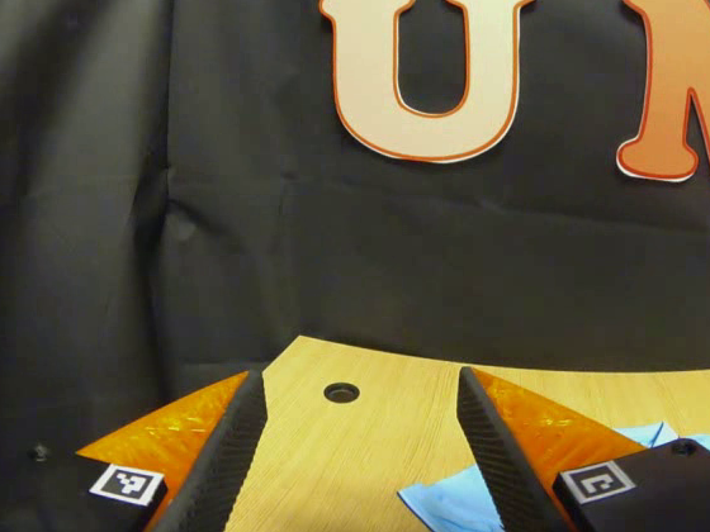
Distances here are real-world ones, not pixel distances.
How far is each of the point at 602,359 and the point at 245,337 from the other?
0.652 meters

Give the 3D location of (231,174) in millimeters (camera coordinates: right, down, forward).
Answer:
(-212, -173, 650)

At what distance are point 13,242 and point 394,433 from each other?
2.068ft

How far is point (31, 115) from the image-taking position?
40.3 cm

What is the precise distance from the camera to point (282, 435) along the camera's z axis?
543 millimetres

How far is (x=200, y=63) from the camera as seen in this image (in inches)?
22.41

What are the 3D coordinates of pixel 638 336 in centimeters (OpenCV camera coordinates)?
(43.8, 14.2, 51.5)

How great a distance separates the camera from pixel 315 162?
65.5cm

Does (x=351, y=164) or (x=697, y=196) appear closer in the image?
(x=697, y=196)

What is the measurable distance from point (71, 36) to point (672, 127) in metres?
0.864

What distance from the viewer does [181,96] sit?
58.7 centimetres

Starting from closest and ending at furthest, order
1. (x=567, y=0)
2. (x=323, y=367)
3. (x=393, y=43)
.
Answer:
(x=567, y=0), (x=393, y=43), (x=323, y=367)

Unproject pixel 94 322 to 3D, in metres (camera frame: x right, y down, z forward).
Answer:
(-0.419, 0.118, 0.556)

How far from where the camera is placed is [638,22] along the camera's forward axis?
1.077 ft

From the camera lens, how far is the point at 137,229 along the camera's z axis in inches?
23.13

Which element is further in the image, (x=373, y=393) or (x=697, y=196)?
(x=373, y=393)

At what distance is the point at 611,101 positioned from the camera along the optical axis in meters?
0.401

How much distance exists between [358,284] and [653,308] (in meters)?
0.493

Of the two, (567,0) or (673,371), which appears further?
(673,371)

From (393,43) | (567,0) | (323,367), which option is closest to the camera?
(567,0)

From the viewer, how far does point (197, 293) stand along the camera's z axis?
72.4 cm

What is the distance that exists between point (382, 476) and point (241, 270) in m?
0.462

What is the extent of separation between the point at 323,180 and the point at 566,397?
56.6 centimetres
